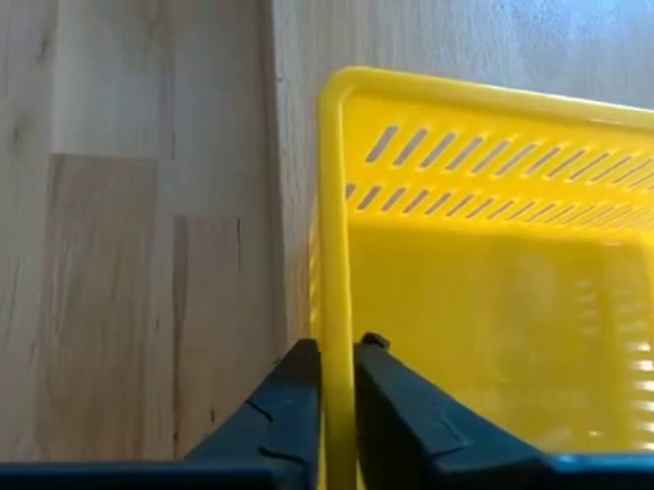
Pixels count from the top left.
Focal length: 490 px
(1) how far is the yellow basket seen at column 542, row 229 off the gripper centerline, left or right in mm? Roughly is fine.
Solution: right by 80 mm
(2) Going 50 mm along the direction the fingers point: short of the yellow basket still? Answer yes or no.
Solution: yes
